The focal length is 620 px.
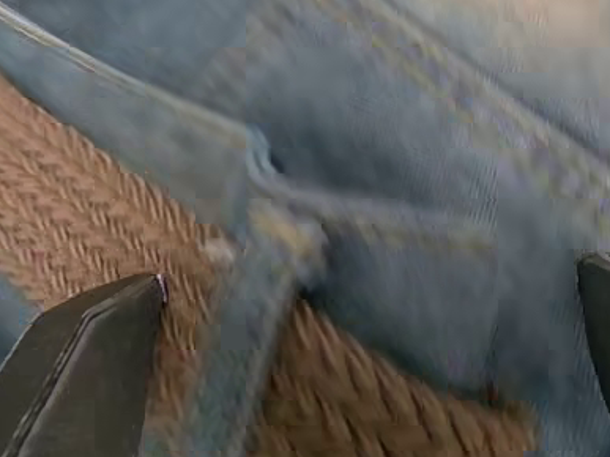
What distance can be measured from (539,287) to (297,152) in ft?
0.160

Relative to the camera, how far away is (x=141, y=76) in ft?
0.429

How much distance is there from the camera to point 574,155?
0.102m

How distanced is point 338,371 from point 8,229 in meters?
0.074

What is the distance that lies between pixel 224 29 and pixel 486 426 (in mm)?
92

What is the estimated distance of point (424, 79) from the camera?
0.111 metres

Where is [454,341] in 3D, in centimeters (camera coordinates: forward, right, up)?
(9.8, 2.4, -1.8)

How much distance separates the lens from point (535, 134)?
104 mm

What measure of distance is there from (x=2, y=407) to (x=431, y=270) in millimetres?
64

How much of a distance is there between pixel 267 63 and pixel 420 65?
30 millimetres

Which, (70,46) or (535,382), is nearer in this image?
(535,382)

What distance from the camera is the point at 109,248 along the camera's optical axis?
0.372 feet

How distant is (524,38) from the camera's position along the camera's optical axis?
10.9 cm

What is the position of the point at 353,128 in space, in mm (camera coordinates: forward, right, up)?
(111, 9, 18)

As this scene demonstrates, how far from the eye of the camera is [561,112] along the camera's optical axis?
4.09 inches

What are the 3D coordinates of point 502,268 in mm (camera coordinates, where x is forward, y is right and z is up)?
(101, 33, -7)

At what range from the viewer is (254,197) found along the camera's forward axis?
0.110 m

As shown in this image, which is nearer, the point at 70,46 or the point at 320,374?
the point at 320,374

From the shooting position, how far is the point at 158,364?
0.101m

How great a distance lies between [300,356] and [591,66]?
0.070m
